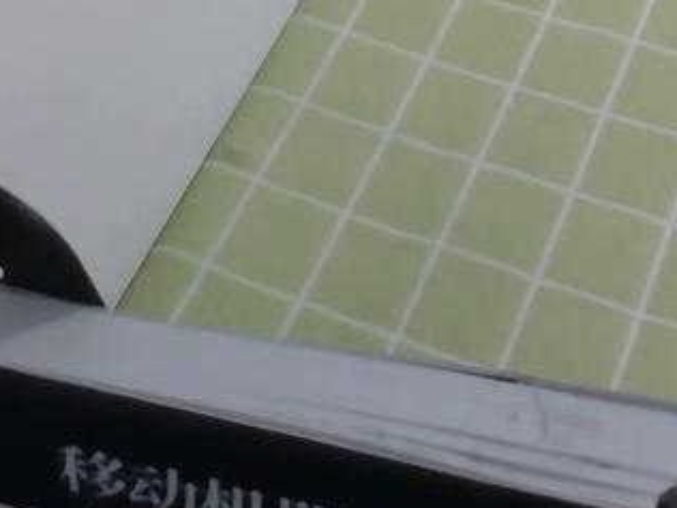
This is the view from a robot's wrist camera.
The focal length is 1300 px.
The depth at the spot at (x=412, y=118) is 0.610 m.
The spot at (x=279, y=193) lies at roughly 0.578 m from the camera.
The image puts the spot at (x=573, y=103) at a depth of 0.617 m.
In this image, the depth of the spot at (x=483, y=166) is roughly 0.593 m.
